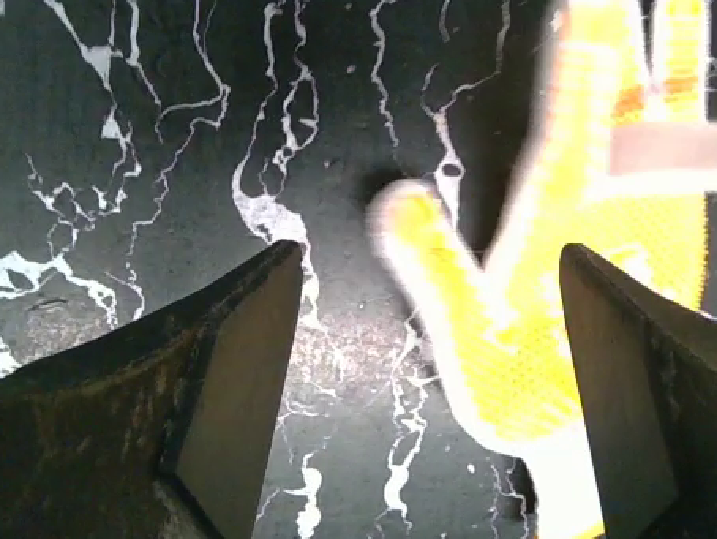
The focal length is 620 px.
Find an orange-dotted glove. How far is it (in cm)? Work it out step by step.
Pixel: (493, 321)
Edges: (456, 417), (708, 19)
Span in pixels = sqrt((708 - 456)**2 + (417 - 19)**2) = 471 px
Physical span ~ 17.7 cm
Distance from the camera = focal length * physical span / span in pixels = 620 * 17.7 / 471 = 23.3 cm
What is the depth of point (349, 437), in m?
0.227
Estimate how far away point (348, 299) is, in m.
0.218
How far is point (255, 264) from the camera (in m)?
0.126
